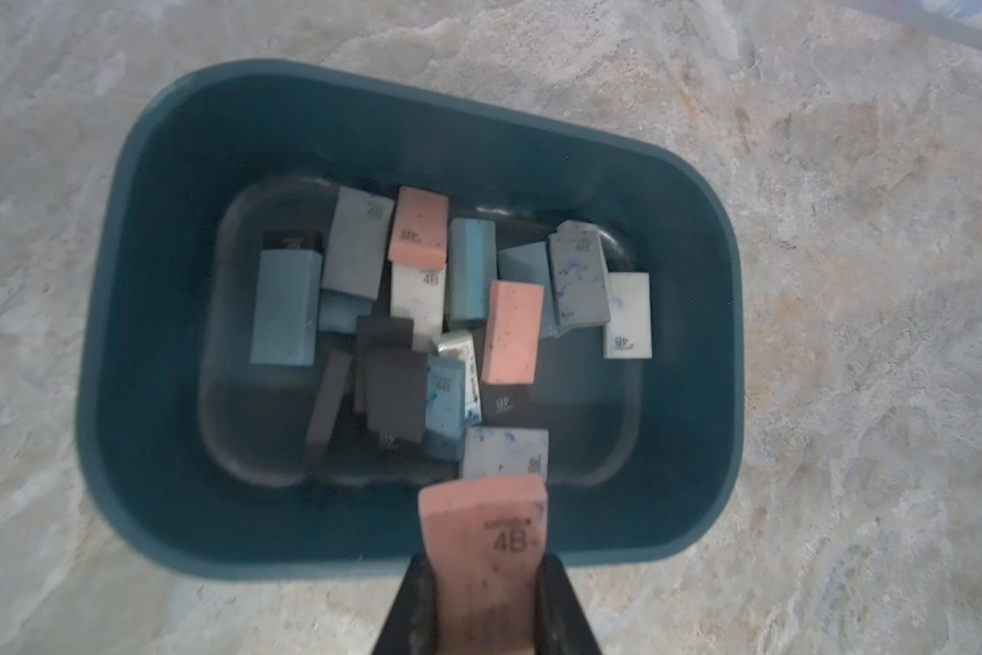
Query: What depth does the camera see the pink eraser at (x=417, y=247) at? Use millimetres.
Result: About 198 millimetres
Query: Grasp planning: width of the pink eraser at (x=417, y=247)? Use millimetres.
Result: About 24 millimetres
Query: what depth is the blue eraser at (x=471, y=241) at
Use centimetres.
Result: About 21.3 centimetres
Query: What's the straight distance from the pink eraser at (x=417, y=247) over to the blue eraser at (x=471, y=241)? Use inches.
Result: About 1.1 inches
